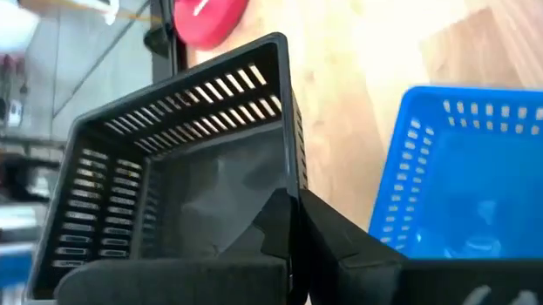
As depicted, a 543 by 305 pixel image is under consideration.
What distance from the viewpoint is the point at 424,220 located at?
0.20 meters

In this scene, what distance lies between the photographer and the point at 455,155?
194 millimetres

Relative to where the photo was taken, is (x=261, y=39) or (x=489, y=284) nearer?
(x=489, y=284)

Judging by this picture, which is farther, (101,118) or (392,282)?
(101,118)

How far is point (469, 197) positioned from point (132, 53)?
2.87 metres

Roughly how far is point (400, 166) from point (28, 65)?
5917mm

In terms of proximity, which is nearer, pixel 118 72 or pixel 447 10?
pixel 447 10

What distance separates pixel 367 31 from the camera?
0.808 feet

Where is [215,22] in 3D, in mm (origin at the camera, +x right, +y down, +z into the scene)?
(-71, -165, 357)

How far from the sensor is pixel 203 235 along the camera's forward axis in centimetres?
17.5

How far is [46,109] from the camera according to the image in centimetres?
410.0

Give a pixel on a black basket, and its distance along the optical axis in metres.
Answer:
(190,160), 0.198 metres

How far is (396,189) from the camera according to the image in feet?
0.59

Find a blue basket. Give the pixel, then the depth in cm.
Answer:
(464, 168), 18.9 cm

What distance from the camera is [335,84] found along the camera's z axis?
26.2 cm

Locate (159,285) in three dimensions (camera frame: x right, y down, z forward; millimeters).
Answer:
(-14, 17, 35)

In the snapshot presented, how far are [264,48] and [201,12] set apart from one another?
293 mm

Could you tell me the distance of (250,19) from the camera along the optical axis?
347 millimetres
